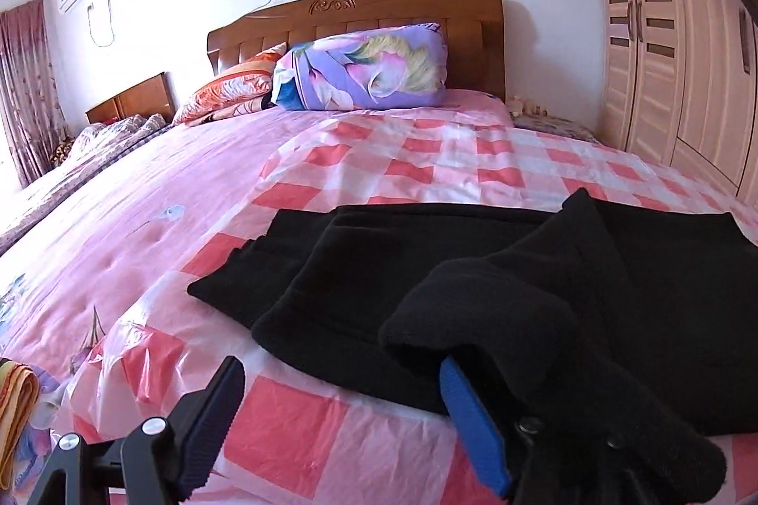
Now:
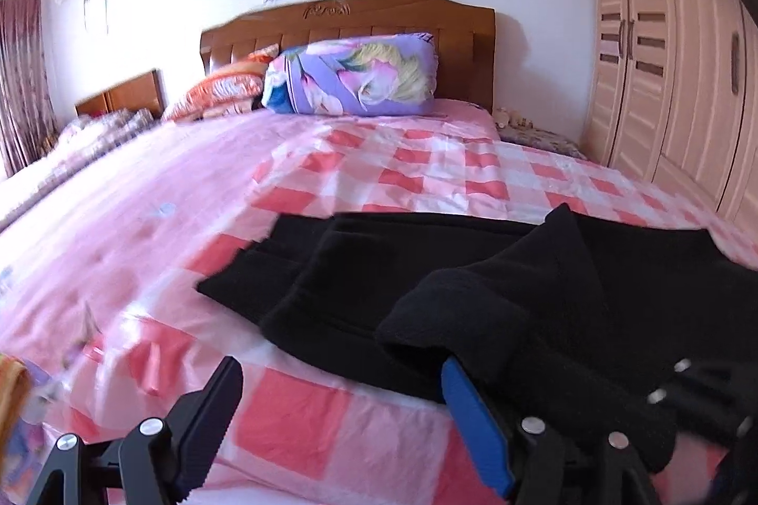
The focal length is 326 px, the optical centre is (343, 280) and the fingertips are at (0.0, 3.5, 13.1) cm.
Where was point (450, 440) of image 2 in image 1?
[455, 456]
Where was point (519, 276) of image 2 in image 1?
[537, 270]
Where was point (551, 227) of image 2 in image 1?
[569, 214]
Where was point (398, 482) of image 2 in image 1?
[396, 503]
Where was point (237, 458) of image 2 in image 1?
[228, 471]
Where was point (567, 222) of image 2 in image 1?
[587, 208]
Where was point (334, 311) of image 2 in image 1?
[332, 313]
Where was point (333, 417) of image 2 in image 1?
[327, 430]
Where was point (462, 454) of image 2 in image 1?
[468, 472]
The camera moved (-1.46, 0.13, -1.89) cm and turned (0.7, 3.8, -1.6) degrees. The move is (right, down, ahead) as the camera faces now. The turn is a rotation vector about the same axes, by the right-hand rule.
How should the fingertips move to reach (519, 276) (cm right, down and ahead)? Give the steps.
In image 1: (537, 270)
Lens distortion: too large to triangulate
Depth by eye ~ 19.9 cm
Right of the camera ~ 12.0 cm
Down from the camera ~ -0.2 cm
From the fingertips = (right, down, depth) - fingertips = (12.0, -0.2, 19.9) - (0.0, 3.5, 13.1) = (12.0, -3.7, 6.8) cm
Between the fingers? no
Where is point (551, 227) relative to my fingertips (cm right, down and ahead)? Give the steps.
In image 1: (569, 214)
Lens distortion: too large to triangulate
Depth by eye ~ 23.7 cm
Right of the camera ~ 18.0 cm
Down from the camera ~ -4.5 cm
From the fingertips = (right, down, depth) - fingertips = (18.0, -4.5, 23.7) - (0.0, 3.5, 13.1) = (18.0, -8.0, 10.6) cm
Between the fingers? no
